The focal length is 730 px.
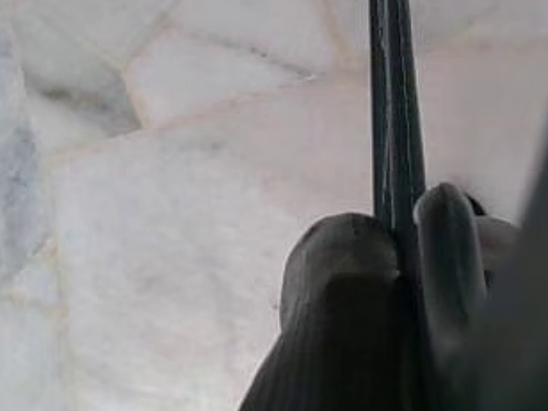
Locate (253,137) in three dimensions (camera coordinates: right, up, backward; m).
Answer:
(-0.017, 0.062, -0.673)

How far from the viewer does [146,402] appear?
70.1 cm

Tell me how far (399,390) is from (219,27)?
0.634 metres

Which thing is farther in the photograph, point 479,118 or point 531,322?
point 479,118

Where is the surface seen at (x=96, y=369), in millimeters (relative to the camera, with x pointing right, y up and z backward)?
(-165, -155, -710)

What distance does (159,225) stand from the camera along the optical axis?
2.279 ft

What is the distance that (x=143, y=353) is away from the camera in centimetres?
70.1

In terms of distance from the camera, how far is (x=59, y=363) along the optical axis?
0.717 metres

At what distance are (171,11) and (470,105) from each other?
0.288 m

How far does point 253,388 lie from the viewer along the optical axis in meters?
0.075

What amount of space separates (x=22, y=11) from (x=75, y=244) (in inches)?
8.91

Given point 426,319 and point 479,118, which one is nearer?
point 426,319

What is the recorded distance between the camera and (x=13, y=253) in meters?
0.724

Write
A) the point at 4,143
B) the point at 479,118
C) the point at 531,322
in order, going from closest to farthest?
the point at 531,322 → the point at 479,118 → the point at 4,143

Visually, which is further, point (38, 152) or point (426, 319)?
point (38, 152)

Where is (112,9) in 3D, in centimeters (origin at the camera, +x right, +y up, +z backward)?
(-14.8, 18.2, -69.7)

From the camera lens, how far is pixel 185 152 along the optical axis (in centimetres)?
68.7

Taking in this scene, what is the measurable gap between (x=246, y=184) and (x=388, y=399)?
0.608m

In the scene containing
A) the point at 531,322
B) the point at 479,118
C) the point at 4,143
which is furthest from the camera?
the point at 4,143

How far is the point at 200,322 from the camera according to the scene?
689mm

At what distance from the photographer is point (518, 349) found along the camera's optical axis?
3.15 inches

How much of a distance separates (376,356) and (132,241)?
2.106ft

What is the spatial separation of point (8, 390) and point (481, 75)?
1.747 ft
